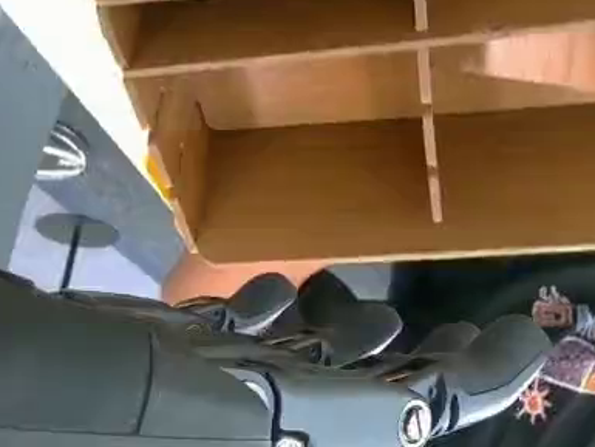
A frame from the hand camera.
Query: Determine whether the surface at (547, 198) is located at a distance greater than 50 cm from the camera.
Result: nope
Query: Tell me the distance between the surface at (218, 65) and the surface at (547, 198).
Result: 13.2 cm
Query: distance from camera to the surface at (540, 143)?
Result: 25.9 cm
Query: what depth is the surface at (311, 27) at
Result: 21.2 cm
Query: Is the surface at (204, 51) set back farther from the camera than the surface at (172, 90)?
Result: nope
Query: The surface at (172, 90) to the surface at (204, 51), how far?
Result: 4.4 cm
